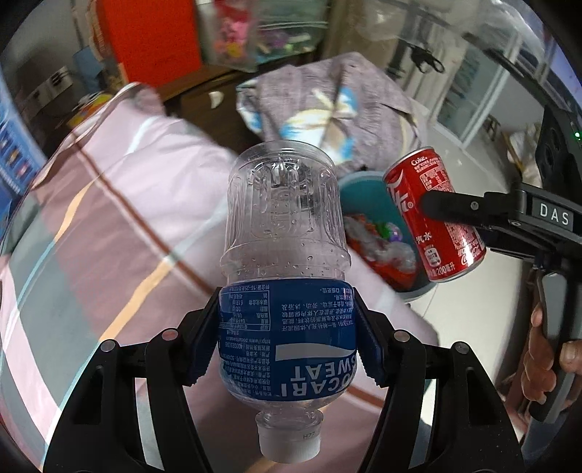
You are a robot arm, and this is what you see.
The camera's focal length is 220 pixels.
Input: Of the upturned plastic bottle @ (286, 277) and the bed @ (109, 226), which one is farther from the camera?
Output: the bed
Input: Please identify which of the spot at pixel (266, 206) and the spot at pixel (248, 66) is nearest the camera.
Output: the spot at pixel (266, 206)
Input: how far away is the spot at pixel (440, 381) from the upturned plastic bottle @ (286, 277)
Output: 7.2 centimetres
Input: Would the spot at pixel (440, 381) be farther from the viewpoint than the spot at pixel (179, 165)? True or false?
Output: false
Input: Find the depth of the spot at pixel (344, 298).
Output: 8.3 centimetres
